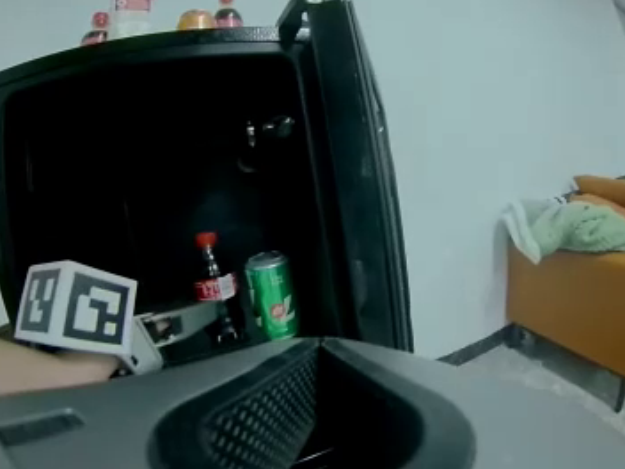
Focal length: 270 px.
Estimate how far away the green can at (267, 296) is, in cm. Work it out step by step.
Physical size ~ 5.7 cm
Opposite edges: (250, 299), (292, 292)
Size in pixels = sqrt((292 - 250)**2 + (299 - 292)**2) = 43 px
Distance from the camera = focal length * physical size / size in pixels = 270 * 5.7 / 43 = 35.8 cm
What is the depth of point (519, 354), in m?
0.97
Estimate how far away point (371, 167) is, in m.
0.23
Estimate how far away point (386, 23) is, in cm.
84.9
